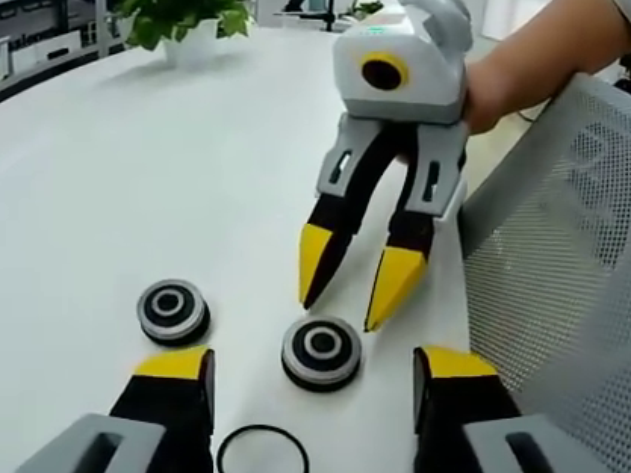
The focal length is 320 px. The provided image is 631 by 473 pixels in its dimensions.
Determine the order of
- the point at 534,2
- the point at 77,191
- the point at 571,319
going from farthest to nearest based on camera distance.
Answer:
1. the point at 534,2
2. the point at 77,191
3. the point at 571,319

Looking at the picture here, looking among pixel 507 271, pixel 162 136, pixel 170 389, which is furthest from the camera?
pixel 162 136

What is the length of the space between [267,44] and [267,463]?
1.230m

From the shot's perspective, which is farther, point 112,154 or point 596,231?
point 112,154

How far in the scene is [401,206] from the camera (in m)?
0.173

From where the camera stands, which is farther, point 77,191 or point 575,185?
point 77,191

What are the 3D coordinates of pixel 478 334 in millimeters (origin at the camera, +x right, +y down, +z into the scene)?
(124, 78, 215)

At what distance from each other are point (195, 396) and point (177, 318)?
93mm

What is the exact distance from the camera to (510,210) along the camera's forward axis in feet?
0.808

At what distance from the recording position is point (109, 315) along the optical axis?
0.175m

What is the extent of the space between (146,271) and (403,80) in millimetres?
209

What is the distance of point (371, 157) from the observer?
0.203 meters

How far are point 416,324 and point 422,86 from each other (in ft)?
0.480

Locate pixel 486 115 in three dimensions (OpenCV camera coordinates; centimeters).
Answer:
(13.4, -9.2, 21.2)

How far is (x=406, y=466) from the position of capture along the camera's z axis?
128mm

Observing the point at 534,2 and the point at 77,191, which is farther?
the point at 534,2

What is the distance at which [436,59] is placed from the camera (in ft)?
0.457

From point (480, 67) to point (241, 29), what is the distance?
625mm

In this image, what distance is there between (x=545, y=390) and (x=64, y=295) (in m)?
0.325

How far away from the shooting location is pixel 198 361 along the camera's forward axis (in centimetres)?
9.9

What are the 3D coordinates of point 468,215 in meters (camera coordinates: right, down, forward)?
(0.151, -0.019, 0.292)

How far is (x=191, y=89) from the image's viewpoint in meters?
0.537

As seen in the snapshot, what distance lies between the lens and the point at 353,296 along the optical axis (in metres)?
0.212
